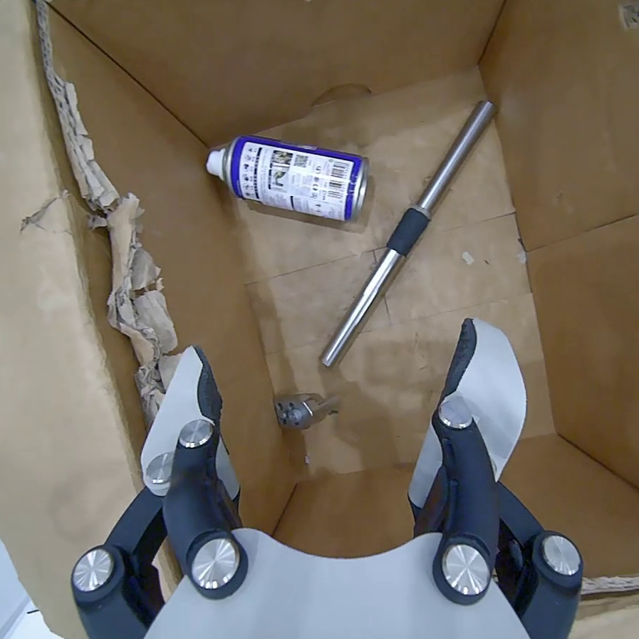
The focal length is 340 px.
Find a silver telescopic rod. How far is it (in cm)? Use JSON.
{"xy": [415, 219], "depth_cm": 24.8}
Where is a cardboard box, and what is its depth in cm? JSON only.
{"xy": [92, 93], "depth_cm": 14.9}
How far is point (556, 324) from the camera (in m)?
0.23
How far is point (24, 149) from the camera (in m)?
0.13
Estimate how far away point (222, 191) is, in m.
0.27
